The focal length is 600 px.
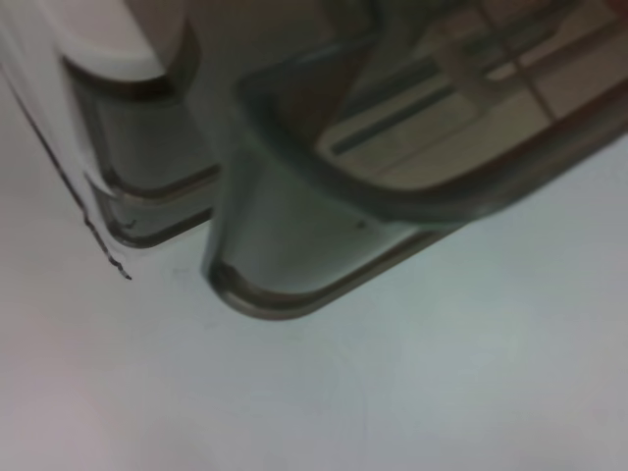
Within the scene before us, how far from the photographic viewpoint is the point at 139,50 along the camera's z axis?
0.459 ft

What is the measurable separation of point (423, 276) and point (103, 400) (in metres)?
0.185

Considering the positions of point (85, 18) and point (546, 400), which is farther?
point (546, 400)

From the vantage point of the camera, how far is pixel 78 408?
31.2 centimetres

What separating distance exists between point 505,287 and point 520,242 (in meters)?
0.029

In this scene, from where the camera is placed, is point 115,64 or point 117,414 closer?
point 115,64

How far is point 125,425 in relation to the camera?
0.314 meters

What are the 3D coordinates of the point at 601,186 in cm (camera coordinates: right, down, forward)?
(17.5, -3.4, 36.9)

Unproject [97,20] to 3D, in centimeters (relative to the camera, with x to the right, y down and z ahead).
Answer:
(-5.0, -5.1, 14.0)

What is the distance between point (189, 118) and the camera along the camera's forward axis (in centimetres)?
17.2

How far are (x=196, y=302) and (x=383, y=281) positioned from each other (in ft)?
0.343

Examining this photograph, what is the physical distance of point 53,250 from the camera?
318mm

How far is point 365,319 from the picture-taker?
33.7 cm

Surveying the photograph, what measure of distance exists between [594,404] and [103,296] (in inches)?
11.12

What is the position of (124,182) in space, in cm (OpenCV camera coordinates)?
(-6.8, -2.2, 21.8)

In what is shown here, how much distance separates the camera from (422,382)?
338 millimetres

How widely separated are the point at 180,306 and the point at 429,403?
0.148 m

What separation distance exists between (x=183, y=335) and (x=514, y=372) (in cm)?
18.7

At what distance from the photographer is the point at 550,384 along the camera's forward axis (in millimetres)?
348

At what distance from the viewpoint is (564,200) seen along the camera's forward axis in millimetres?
364
